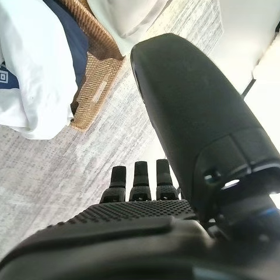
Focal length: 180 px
Operator: How far apart, point to point, are the point at (87, 34) and the point at (54, 139)?
A) 0.289 m
B) 0.410 m
C) 0.582 m
D) 0.203 m
Robot: C) 0.582 m
Operator: Is the point at (155, 32) nearer to the camera than the point at (54, 139), or the other way round?
A) the point at (54, 139)
B) the point at (155, 32)
Robot: A) the point at (54, 139)
Operator: Is it the case that the point at (197, 39) lies farther from the camera than the point at (87, 34)?
A) No
B) Yes
Robot: B) Yes
Operator: Tell me how far it is between the point at (197, 39) and the point at (155, 32).
A) 0.477 m
B) 0.301 m
Robot: A) 0.477 m
